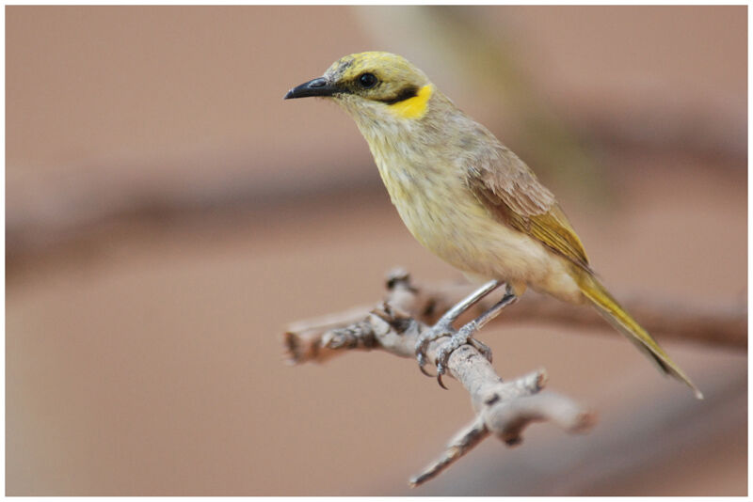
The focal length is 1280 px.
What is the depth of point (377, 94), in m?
0.368
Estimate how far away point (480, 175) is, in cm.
39.3
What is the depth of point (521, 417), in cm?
28.3
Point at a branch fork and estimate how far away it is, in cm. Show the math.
Pixel: (463, 365)
Edges: (296, 322), (584, 430)
Apparent size = √((584 - 296)² + (430 - 322)²) = 308 px
Real size ≈ 8.6 cm
Distance from the camera = focal length · real size / apparent size = 1280 · 8.6 / 308 = 35.7 cm
